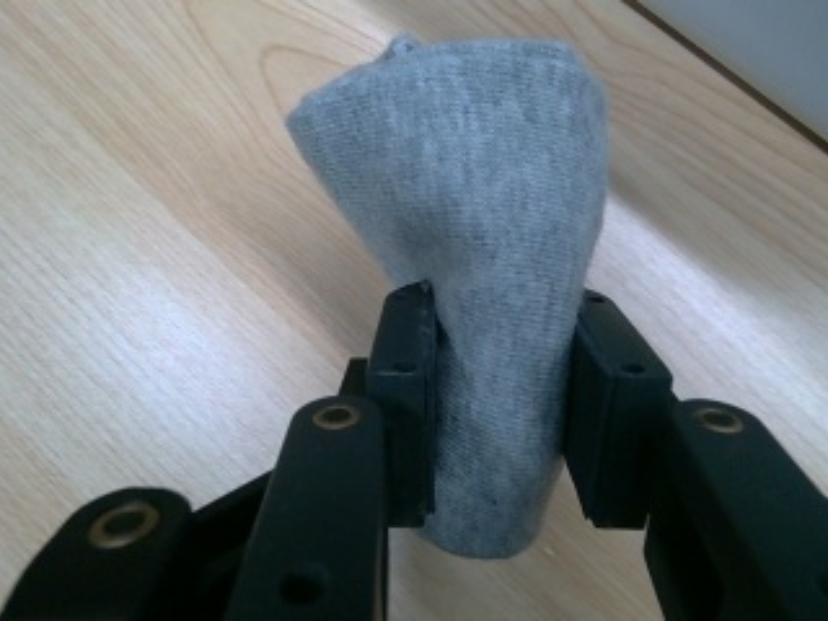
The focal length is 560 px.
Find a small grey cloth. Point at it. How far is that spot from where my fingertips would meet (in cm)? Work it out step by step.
Where the fingertips would meet: pixel (491, 343), depth ≈ 11.2 cm
Small grey cloth: pixel (448, 135), depth ≈ 7.9 cm
Ahead = object depth − fingertip depth = 7.9 − 11.2 = -3.3 cm
Right of the fingertips ≈ -0.9 cm
Down from the fingertips ≈ -3.1 cm
Total distance = √(ahead² + right² + down²) = √((-3.3)² + (-0.9)² + (-3.1)²) = 4.6 cm
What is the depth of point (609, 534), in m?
0.125
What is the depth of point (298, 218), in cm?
13.8
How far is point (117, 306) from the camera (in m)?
0.135
